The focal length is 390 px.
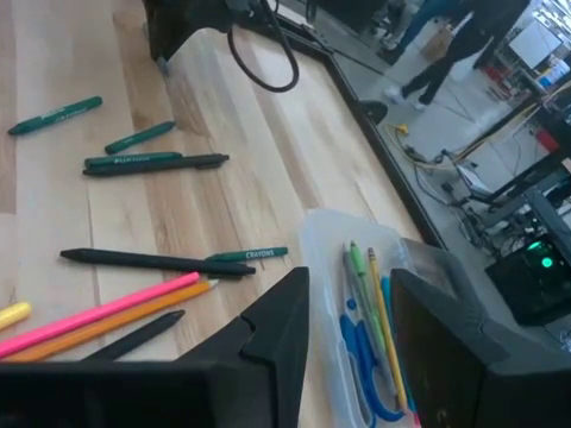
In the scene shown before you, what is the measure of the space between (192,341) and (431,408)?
225mm

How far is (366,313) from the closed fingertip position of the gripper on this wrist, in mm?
287

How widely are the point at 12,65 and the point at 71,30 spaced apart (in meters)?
0.09

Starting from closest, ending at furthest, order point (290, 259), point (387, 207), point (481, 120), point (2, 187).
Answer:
point (2, 187)
point (290, 259)
point (387, 207)
point (481, 120)

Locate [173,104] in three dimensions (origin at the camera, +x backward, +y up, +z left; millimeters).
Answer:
(-419, 117, 119)

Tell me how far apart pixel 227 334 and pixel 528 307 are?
10.000 feet

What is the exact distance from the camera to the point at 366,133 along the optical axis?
0.67 m

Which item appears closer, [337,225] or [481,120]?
[337,225]

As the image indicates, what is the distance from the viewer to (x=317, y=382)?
1.018 feet

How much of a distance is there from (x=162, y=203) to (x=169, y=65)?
0.683ft

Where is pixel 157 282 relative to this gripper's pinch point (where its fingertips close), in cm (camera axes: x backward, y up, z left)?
(-17.9, -3.0, 11.1)

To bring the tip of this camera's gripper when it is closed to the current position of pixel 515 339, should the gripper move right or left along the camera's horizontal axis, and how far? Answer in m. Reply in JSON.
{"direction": "right", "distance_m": 0.021}

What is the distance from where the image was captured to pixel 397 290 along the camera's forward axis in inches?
3.73

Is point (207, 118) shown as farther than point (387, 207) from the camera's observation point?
No

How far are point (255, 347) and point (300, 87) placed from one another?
616 mm

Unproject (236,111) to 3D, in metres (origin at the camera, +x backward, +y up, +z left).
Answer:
(-0.481, 0.126, 0.060)

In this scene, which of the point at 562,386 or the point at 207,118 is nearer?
the point at 562,386

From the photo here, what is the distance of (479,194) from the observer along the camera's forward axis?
3.26 m

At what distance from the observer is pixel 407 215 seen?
579mm

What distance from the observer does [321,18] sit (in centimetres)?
390.7

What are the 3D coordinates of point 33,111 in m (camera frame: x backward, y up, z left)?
(-0.316, 0.081, 0.197)

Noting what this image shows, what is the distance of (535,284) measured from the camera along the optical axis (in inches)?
99.52

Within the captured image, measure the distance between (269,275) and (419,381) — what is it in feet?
0.90

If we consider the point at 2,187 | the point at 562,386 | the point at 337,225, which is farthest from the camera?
the point at 337,225

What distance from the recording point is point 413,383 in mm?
85

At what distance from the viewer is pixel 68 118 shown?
33.0 cm

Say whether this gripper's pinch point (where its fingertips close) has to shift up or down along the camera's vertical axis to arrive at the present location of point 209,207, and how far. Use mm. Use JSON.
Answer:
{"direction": "up", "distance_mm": 25}
